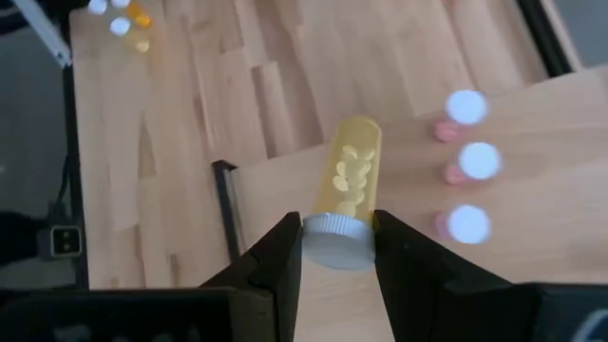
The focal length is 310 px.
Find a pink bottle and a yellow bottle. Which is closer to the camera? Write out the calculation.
Pink bottle: at (465, 104), depth ≈ 22.3 cm
Yellow bottle: at (142, 42), depth ≈ 53.0 cm
Comparison: 22.3 < 53.0
Answer: pink bottle
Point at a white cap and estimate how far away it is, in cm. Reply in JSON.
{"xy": [338, 246], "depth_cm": 9.7}
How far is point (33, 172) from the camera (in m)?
0.519
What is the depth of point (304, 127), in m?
0.459
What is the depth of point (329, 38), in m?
0.477
